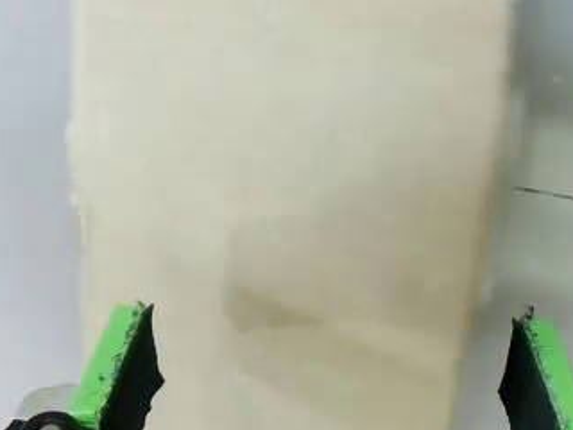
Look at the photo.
Please determine whether the spot at <4, 285> is closer to the camera than the spot at <360, 113>. Yes or no?
No.

Report the depth value at the spot at <289, 407>.
16.9 centimetres.

From where this photo was taken, how far away is the spot at <330, 194>?
14.6 centimetres.

How far are the spot at <289, 407> and the spot at <439, 167> from each other?
7.9 centimetres.

Nearer to camera: the spot at <518, 189>, or the spot at <43, 178>?
The spot at <518, 189>.

The spot at <330, 194> and the spot at <43, 178>: distance?
21.2 centimetres.

Measure the straight-line distance from the spot at <360, 113> to the spot at <4, 285>.
27.6 centimetres.

What's the camera's distance to the spot at <439, 167>?
13.2 centimetres.

